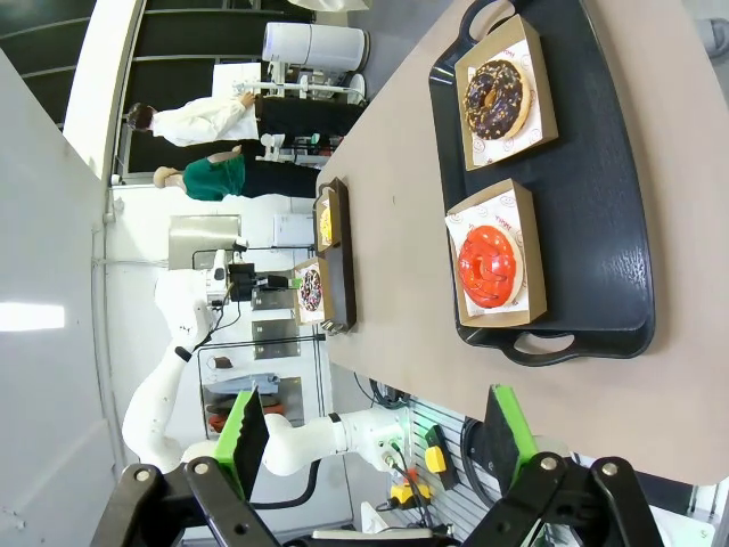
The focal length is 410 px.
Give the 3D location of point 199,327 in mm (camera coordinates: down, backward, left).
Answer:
(105, -912, 399)

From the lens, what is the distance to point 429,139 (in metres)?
0.600

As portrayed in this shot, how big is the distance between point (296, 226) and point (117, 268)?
76.34 inches

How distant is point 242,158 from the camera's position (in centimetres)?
279.6

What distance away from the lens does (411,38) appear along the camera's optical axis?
2.266 metres

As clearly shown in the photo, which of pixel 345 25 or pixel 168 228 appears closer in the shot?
pixel 345 25

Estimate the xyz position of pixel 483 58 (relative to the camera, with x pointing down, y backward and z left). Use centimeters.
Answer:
(-25.5, -41.1, -12.9)

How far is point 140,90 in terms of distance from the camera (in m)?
3.624

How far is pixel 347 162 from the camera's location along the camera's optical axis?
0.962 metres

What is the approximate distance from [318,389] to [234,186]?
7.555ft

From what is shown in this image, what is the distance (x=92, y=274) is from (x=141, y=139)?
1.575 metres

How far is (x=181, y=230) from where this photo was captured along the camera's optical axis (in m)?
3.896

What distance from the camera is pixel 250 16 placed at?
3961mm

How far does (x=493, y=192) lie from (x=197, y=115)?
2232 mm

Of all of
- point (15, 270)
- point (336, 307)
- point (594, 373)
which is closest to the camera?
point (594, 373)

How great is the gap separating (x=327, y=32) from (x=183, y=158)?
206.8 centimetres

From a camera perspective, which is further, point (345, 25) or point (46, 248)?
point (345, 25)

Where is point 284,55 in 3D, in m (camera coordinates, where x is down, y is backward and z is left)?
(-1.794, -2.882, 0.677)

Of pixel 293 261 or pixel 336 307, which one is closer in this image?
pixel 336 307

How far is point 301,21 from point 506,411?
16.977ft

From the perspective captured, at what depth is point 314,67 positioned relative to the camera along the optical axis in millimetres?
3073

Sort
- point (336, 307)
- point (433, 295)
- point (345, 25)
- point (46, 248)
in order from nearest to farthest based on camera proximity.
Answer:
point (433, 295) → point (336, 307) → point (46, 248) → point (345, 25)

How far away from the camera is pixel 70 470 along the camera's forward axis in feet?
7.542
